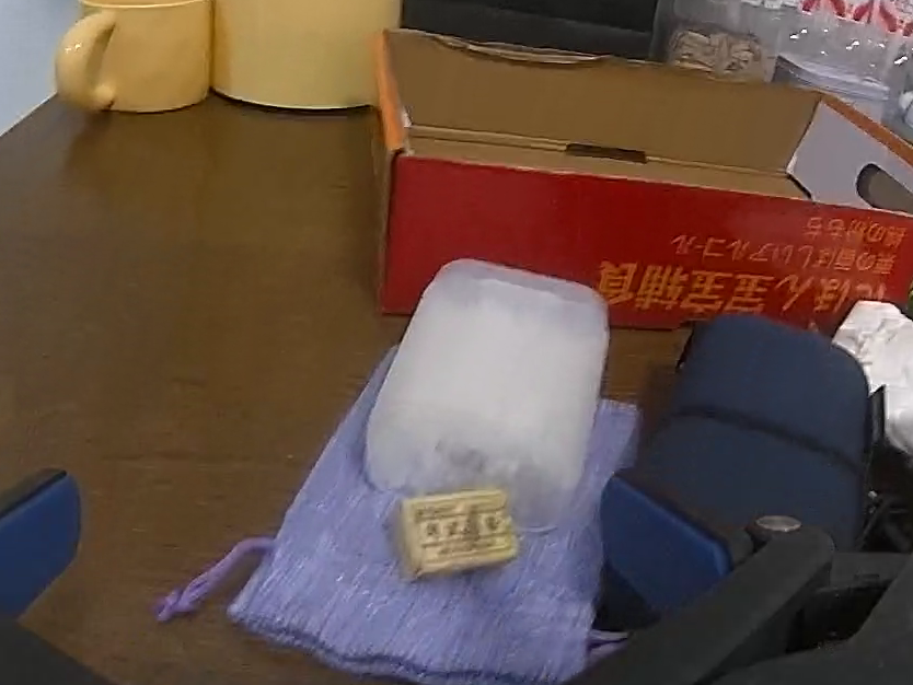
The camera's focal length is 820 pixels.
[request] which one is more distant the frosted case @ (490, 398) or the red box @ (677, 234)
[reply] That would be the red box.
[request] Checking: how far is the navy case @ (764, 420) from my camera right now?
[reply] Depth: 21.9 cm.
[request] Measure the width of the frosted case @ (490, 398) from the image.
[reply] 6.4 cm wide.
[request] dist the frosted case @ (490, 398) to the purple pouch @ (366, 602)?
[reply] I get 6.7 cm.
